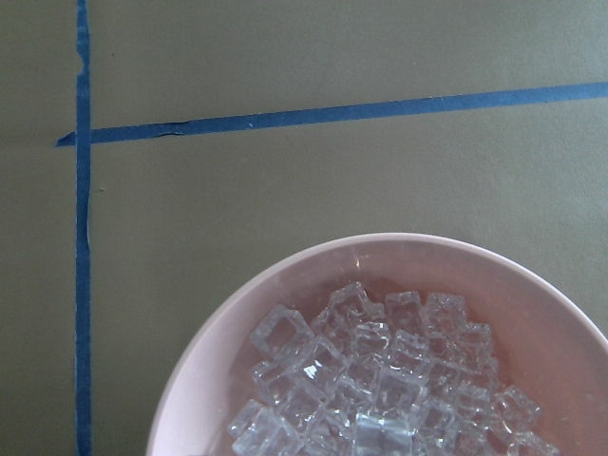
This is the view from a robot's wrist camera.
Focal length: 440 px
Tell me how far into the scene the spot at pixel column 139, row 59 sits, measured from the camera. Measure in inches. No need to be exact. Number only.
12
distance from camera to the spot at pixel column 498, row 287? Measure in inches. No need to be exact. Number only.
8
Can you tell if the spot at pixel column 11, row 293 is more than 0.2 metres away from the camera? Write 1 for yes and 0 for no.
1
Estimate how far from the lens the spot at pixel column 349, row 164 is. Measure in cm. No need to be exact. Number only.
29
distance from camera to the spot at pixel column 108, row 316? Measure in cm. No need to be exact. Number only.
28
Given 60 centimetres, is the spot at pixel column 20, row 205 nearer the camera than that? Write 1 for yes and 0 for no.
1
